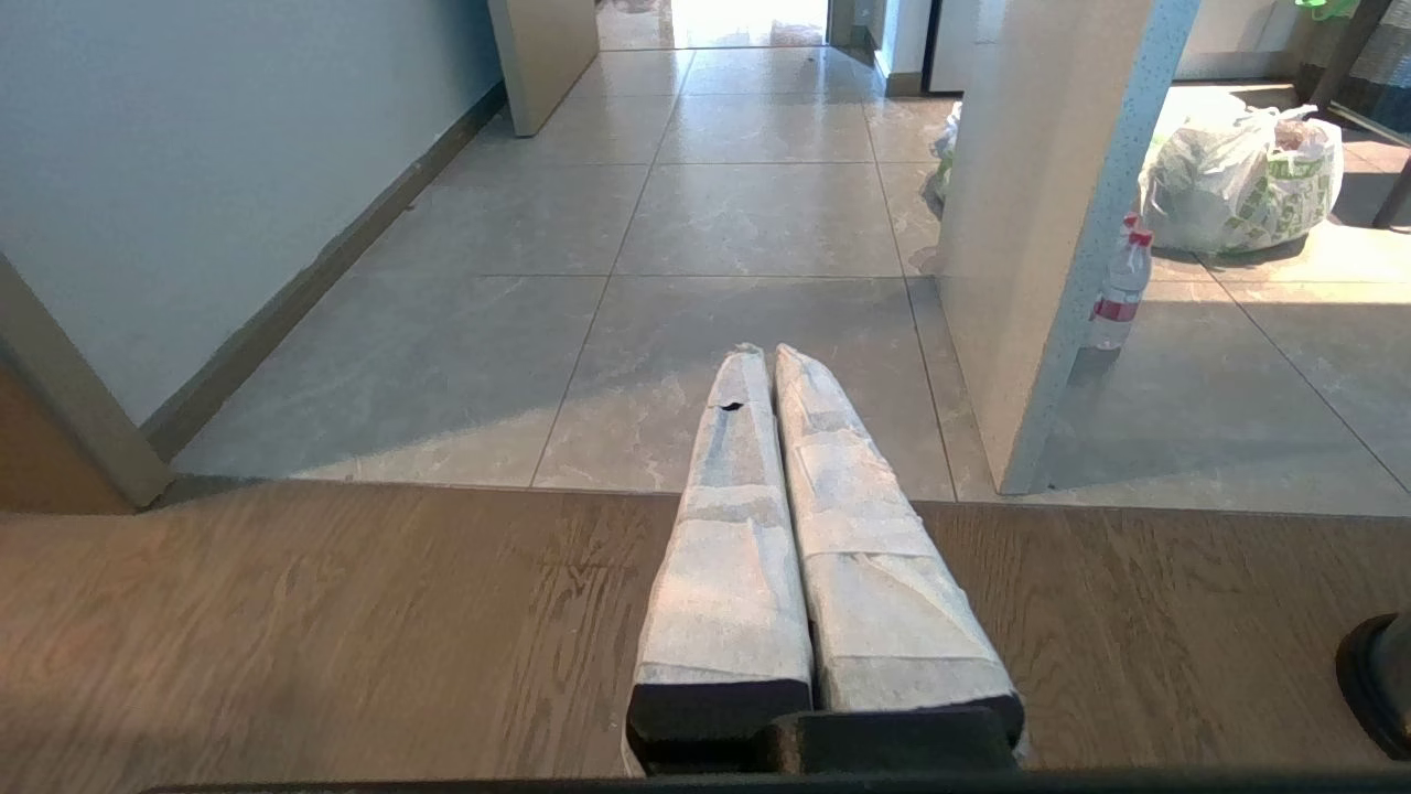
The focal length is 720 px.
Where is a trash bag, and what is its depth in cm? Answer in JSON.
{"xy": [1241, 180], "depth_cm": 137.9}
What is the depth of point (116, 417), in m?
1.001
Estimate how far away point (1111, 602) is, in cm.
86.8
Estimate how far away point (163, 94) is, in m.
1.114
